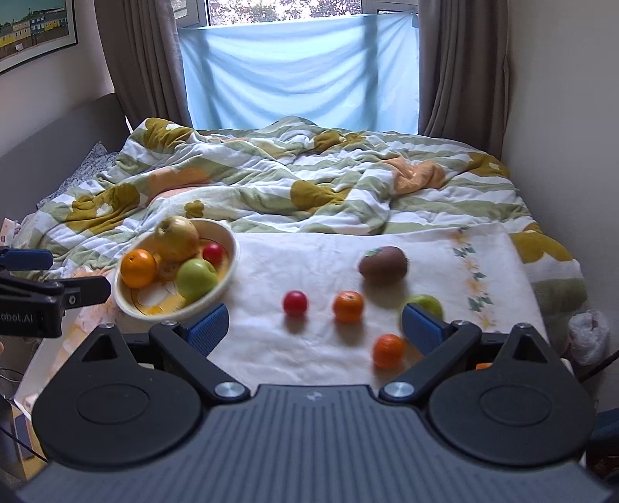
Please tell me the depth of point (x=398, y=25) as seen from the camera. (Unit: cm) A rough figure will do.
111
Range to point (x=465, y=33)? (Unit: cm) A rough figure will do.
92
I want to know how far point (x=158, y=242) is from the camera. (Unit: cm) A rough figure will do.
38
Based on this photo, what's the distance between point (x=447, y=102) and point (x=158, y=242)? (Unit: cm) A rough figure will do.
134
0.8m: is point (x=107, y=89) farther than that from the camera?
Yes
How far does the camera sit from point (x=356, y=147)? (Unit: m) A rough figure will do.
1.08
